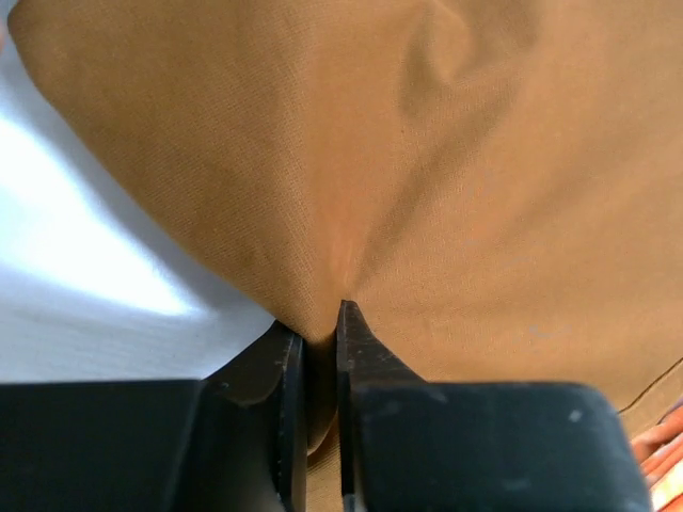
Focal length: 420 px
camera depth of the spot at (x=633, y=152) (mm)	187
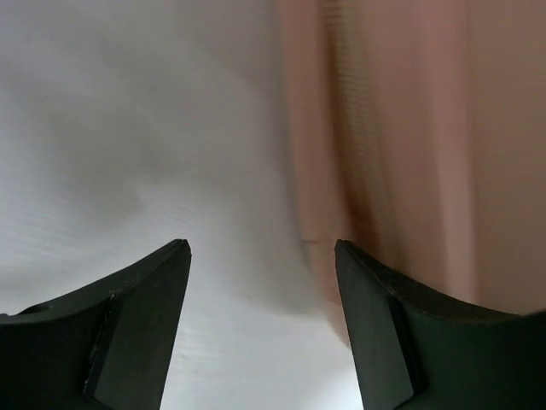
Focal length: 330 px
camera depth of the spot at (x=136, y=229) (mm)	167
